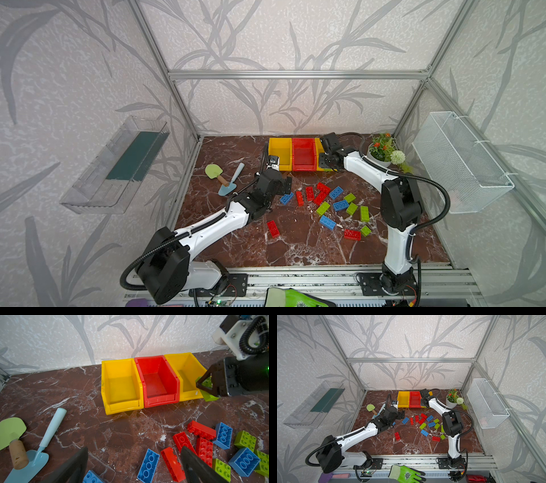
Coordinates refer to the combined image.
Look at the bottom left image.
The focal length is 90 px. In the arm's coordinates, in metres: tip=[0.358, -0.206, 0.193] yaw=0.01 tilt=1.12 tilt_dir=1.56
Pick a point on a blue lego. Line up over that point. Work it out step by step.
Blue lego: at (148, 465)
Where the gripper would land: (130, 465)
Gap right in the image ~ 0.043 m
Gap up in the image ~ 0.001 m
Image right, in the arm's axes = (cos(yaw), sin(yaw)) = (cos(0.01), sin(0.01)) = (1.000, 0.010)
Image up, in the arm's axes = (-sin(yaw), cos(yaw)) = (-0.010, 1.000)
Move = gap right * image right + gap up * image up = 0.043 * (1.000, 0.010) + 0.001 * (-0.010, 1.000) = (0.043, 0.001) m
New position = tip + move = (0.358, -0.206) + (0.043, 0.001) = (0.401, -0.205) m
Length of the move = sqrt(0.043**2 + 0.001**2) = 0.043 m
Lined up before moving (within 0.02 m)? 0.043 >= 0.02, so no
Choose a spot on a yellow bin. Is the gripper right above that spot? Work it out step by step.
Yellow bin: at (122, 386)
Where the gripper would land: (130, 465)
Gap right in the image ~ -0.038 m
Gap up in the image ~ 0.247 m
Image right, in the arm's axes = (cos(yaw), sin(yaw)) = (cos(0.01), sin(0.01)) = (1.000, 0.010)
Image up, in the arm's axes = (-sin(yaw), cos(yaw)) = (-0.010, 1.000)
Move = gap right * image right + gap up * image up = -0.038 * (1.000, 0.010) + 0.247 * (-0.010, 1.000) = (-0.040, 0.247) m
New position = tip + move = (0.358, -0.206) + (-0.040, 0.247) = (0.318, 0.041) m
Length of the move = sqrt((-0.040)**2 + 0.247**2) = 0.250 m
Lined up (within 0.02 m)? 0.250 >= 0.02, so no
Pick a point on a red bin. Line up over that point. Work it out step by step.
Red bin: at (157, 380)
Where the gripper would land: (130, 465)
Gap right in the image ~ 0.106 m
Gap up in the image ~ 0.281 m
Image right, in the arm's axes = (cos(yaw), sin(yaw)) = (cos(0.01), sin(0.01)) = (1.000, 0.010)
Image up, in the arm's axes = (-sin(yaw), cos(yaw)) = (-0.010, 1.000)
Move = gap right * image right + gap up * image up = 0.106 * (1.000, 0.010) + 0.281 * (-0.010, 1.000) = (0.103, 0.282) m
New position = tip + move = (0.358, -0.206) + (0.103, 0.282) = (0.461, 0.076) m
Length of the move = sqrt(0.103**2 + 0.282**2) = 0.300 m
Lined up before moving (within 0.02 m)? 0.300 >= 0.02, so no
